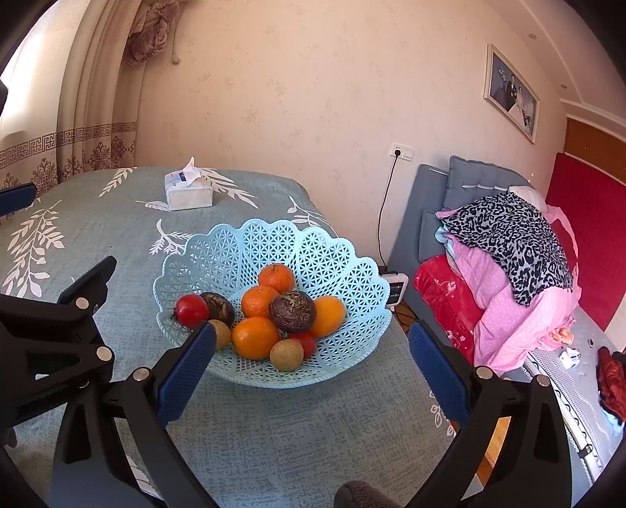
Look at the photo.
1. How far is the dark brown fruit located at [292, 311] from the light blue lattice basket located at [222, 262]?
about 0.124 m
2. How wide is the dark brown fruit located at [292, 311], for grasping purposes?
about 0.037 m
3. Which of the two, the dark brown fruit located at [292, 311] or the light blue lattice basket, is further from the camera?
the light blue lattice basket
